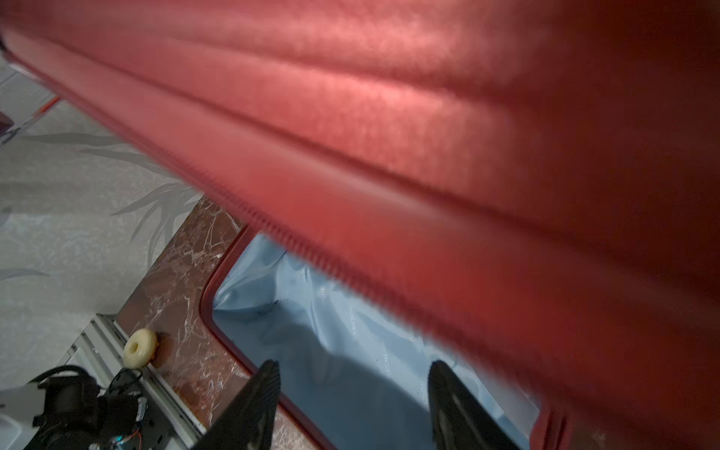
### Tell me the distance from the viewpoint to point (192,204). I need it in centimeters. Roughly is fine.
74 centimeters

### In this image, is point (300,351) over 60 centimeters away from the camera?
no

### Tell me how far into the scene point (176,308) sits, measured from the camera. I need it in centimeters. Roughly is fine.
55 centimeters

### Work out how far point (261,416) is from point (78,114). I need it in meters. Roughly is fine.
0.76 meters

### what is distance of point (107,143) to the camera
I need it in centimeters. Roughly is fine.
58 centimeters

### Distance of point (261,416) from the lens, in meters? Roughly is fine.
0.08 meters

